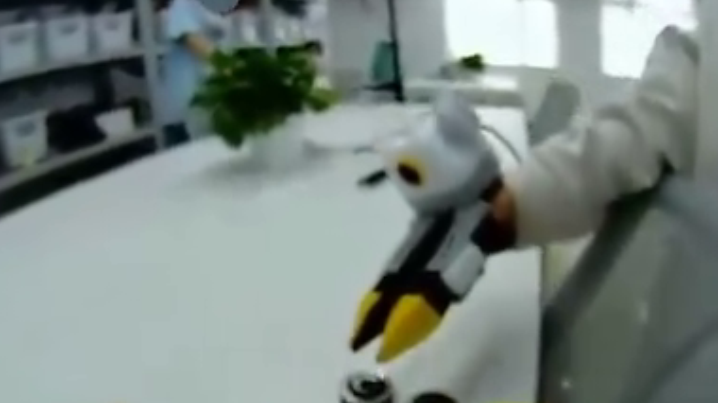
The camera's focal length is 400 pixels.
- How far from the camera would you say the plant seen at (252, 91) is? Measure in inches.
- I'd say 34.4 inches.
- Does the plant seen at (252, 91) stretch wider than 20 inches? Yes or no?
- no
